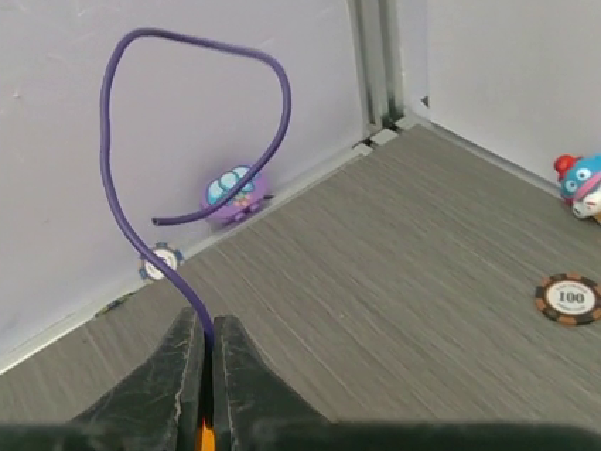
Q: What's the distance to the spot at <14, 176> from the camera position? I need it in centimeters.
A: 44.4
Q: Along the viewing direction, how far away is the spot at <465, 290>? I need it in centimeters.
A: 42.5
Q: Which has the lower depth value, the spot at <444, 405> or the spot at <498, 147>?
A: spot at <444, 405>
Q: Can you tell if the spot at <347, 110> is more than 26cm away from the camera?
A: yes
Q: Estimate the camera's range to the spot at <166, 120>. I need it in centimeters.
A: 49.9
